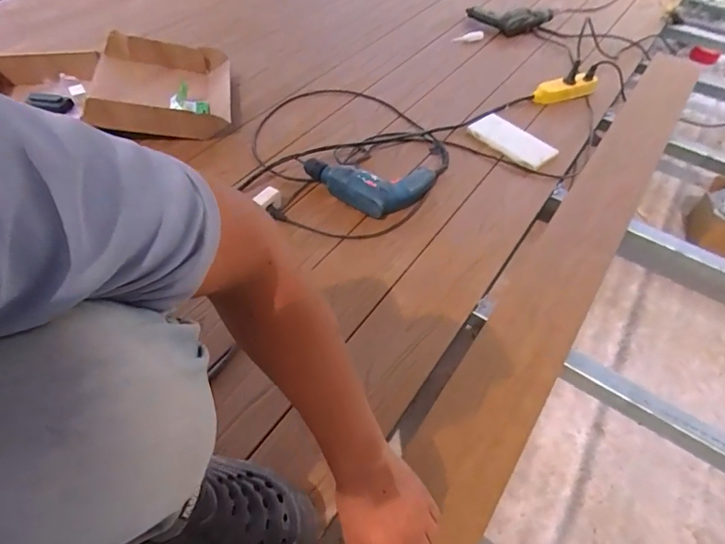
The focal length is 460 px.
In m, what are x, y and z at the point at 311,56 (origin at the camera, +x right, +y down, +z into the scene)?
(-0.151, -0.637, 1.346)

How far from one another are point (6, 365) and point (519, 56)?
59.81 inches

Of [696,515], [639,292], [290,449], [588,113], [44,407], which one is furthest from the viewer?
[588,113]

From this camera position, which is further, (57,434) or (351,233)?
(351,233)

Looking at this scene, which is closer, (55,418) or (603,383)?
(55,418)

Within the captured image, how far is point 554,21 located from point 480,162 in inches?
31.16

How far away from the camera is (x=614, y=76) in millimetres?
1290

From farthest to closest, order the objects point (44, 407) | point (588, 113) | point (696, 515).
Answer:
point (588, 113), point (696, 515), point (44, 407)

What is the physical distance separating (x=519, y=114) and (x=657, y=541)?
3.135ft

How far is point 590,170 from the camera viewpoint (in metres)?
1.068

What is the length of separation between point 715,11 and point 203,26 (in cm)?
187.1

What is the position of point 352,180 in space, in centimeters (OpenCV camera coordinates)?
(-2.1, -18.4, 92.0)

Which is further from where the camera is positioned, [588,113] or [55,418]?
[588,113]

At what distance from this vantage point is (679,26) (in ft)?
5.433

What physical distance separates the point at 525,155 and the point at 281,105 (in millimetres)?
621

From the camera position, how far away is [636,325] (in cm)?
96.3

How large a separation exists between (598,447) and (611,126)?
31.86 inches

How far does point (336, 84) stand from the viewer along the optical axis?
1.230 meters

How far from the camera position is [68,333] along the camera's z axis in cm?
17.4

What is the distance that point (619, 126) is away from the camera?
118.2 centimetres

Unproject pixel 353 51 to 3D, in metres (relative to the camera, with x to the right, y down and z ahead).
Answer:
(-0.027, -0.656, 1.354)

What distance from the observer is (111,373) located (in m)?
0.174

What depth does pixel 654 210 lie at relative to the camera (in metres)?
1.181
